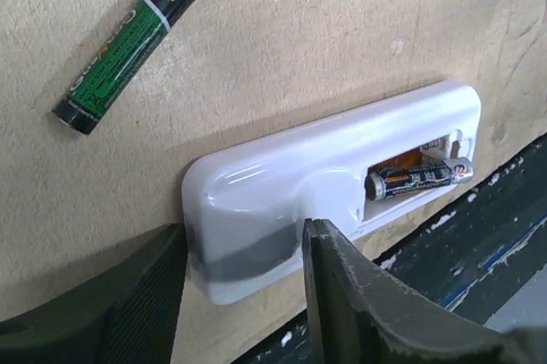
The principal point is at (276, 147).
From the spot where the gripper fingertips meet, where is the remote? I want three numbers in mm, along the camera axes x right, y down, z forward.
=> (22, -22, 5)
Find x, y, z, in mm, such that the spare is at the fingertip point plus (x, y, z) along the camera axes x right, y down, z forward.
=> (-27, -46, -36)
